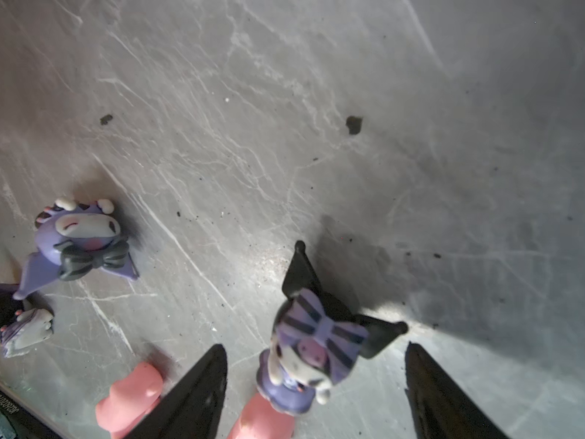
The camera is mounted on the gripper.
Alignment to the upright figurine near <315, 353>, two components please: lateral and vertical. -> Right: 1 mm, up: 9 mm.
